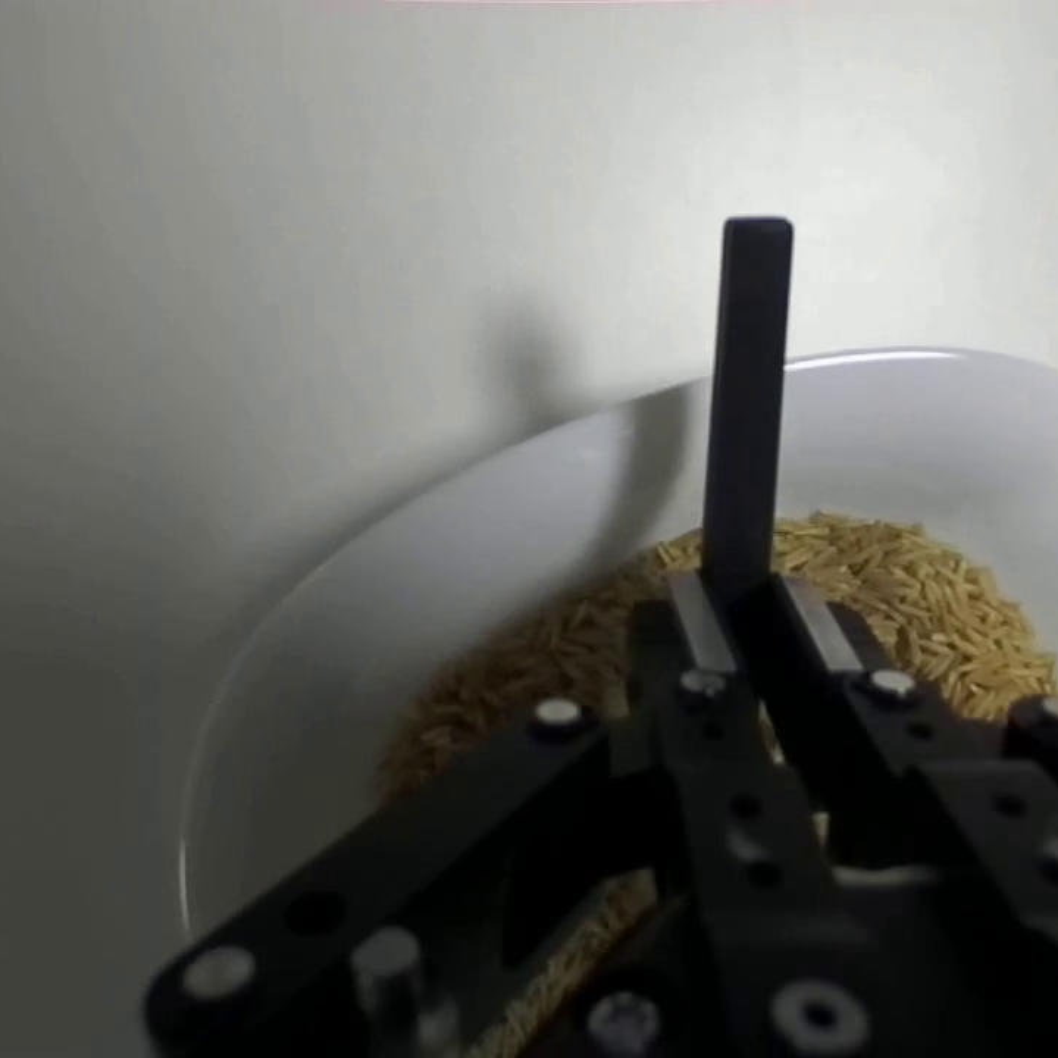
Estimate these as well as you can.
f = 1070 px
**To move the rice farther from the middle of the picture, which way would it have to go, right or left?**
Right

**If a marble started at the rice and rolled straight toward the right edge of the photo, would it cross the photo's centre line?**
No

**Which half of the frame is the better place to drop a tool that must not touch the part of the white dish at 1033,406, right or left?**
Left

